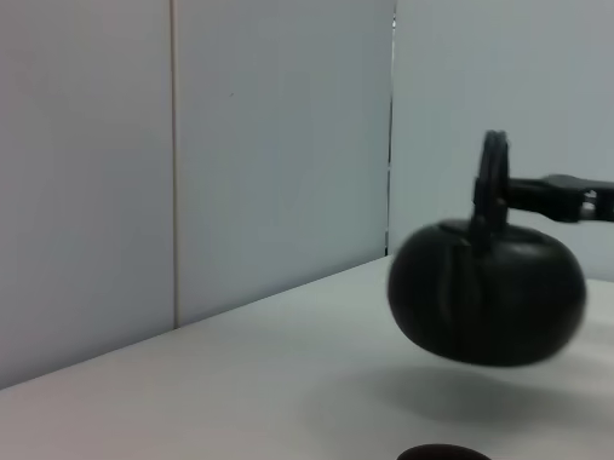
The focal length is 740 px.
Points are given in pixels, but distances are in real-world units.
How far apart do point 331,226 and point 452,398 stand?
1.266 ft

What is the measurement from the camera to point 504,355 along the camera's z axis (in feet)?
1.375

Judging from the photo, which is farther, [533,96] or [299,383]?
[533,96]

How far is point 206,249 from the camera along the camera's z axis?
699 mm

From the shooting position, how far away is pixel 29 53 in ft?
1.712

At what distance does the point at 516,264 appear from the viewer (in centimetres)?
41.2

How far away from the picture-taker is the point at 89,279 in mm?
591

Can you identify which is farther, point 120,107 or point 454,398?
point 120,107

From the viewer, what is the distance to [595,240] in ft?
2.844

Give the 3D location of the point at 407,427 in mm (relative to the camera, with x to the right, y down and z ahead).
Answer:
(64, 126, 474)

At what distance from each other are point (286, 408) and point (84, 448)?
5.11 inches

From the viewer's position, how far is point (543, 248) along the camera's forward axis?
1.386 feet

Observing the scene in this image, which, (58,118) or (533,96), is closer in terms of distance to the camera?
(58,118)

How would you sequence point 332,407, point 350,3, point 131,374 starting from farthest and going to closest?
1. point 350,3
2. point 131,374
3. point 332,407

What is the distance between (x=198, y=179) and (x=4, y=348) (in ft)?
0.732

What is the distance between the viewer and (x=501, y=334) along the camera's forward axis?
16.20 inches

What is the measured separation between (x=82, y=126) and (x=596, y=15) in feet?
1.908

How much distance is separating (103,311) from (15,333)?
78 mm

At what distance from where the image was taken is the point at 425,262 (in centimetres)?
43.3

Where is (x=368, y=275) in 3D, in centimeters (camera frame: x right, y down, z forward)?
(7.3, 5.4, 87.6)

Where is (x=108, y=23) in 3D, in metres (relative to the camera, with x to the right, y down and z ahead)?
(-0.153, -0.160, 0.574)

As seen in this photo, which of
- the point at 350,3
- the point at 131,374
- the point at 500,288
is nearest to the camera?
the point at 500,288

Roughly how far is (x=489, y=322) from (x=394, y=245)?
59.4 centimetres
